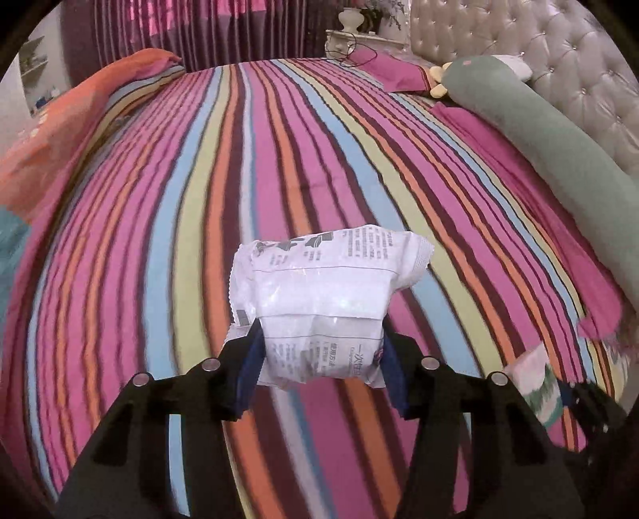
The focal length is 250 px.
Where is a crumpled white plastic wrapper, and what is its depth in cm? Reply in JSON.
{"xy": [326, 295], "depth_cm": 10.1}
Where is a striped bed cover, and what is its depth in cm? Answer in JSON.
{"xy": [199, 199], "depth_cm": 29.1}
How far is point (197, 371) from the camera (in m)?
0.070
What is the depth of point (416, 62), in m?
0.646
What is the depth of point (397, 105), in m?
0.549
